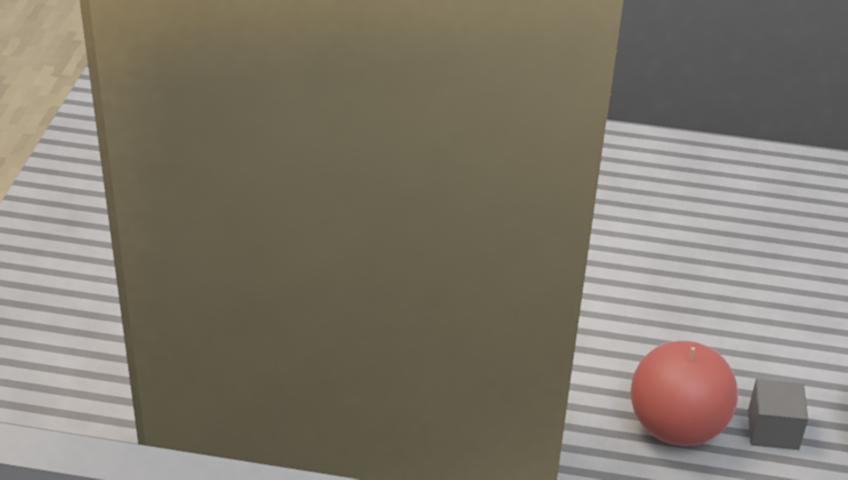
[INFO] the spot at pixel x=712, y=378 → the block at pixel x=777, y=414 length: 6.4 cm
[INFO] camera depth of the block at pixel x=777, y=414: 116.0 cm
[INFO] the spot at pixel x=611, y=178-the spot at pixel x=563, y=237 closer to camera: the spot at pixel x=563, y=237
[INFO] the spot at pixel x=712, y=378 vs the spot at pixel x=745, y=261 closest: the spot at pixel x=712, y=378
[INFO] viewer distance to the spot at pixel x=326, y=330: 80.7 cm
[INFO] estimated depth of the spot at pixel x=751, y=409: 119.5 cm
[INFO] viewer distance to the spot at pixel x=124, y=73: 68.8 cm
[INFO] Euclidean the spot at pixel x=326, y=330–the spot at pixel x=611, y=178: 68.1 cm
